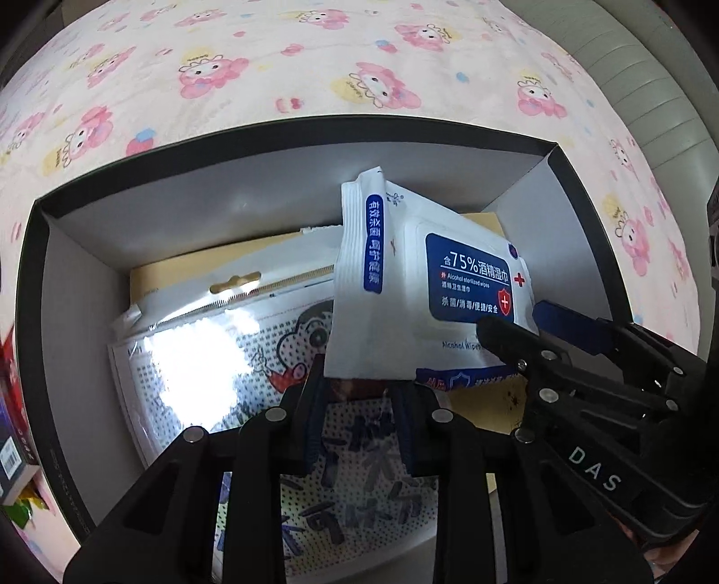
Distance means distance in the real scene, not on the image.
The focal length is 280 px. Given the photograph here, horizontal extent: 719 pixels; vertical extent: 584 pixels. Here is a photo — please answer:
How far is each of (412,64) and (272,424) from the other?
364 millimetres

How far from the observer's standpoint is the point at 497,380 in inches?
5.20

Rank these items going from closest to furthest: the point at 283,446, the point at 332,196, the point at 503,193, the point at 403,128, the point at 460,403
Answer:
1. the point at 283,446
2. the point at 403,128
3. the point at 332,196
4. the point at 460,403
5. the point at 503,193

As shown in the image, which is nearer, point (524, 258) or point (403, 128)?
point (403, 128)

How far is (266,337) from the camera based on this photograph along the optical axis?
0.399 feet

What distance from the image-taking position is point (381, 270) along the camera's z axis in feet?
0.353

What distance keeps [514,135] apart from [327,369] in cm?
15.1

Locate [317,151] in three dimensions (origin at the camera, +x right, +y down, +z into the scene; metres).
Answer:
(-0.016, -0.056, 0.099)

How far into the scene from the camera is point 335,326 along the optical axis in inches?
3.93

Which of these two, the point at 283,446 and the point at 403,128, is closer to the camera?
the point at 283,446

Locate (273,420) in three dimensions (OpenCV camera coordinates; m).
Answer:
(-0.025, 0.038, 0.073)

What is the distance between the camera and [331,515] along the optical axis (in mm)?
106

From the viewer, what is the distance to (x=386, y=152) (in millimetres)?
111

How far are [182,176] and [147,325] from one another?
7.8 cm

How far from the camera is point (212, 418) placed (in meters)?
0.107

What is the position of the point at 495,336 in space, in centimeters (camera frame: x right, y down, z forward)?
(6.5, 2.1, 11.9)

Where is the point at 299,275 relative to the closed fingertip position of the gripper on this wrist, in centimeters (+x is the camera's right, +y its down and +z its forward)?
(-2.8, -4.4, 0.5)

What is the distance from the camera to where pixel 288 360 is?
0.121 meters

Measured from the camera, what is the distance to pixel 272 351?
0.121 meters

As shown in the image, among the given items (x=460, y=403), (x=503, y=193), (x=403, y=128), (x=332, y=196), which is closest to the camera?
(x=403, y=128)

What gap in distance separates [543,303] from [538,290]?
0.052 m

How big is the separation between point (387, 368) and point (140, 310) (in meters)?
0.129

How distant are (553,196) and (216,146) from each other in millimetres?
204

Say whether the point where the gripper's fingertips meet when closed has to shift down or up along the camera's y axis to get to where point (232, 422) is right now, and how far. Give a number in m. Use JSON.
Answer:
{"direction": "down", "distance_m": 0.025}

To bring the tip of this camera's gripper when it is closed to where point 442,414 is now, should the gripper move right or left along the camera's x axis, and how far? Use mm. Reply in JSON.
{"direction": "right", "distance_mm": 26}

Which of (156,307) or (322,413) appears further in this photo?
(156,307)

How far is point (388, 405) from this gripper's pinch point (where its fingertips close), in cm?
2.6
